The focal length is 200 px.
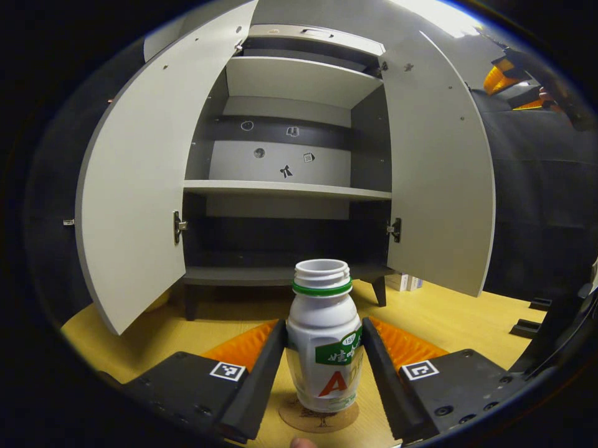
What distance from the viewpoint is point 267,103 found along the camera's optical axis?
0.641 meters

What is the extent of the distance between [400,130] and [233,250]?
626 millimetres

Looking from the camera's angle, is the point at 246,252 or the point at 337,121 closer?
the point at 246,252

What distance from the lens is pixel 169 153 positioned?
26.2 centimetres

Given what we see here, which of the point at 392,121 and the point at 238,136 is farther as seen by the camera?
the point at 238,136

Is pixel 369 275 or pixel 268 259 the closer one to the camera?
pixel 369 275

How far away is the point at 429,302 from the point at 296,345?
54.7cm

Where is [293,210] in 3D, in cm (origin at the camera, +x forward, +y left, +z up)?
(65.5, 2.0, 5.0)

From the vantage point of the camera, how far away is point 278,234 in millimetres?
651

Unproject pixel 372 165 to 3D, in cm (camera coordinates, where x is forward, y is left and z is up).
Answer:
(57.1, -22.6, 21.0)

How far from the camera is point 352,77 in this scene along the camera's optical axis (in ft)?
1.528

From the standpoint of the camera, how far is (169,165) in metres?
0.270

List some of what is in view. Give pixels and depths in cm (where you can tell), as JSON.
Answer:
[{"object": "grey cabinet", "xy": [286, 162], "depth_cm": 68.2}, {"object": "white bottle", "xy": [324, 339], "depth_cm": 10.6}, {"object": "round brown coaster", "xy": [317, 418]}]

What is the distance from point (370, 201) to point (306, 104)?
1.747 ft

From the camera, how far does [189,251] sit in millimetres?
420

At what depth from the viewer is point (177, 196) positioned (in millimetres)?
324

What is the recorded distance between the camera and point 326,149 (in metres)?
0.713

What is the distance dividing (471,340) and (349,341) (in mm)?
413
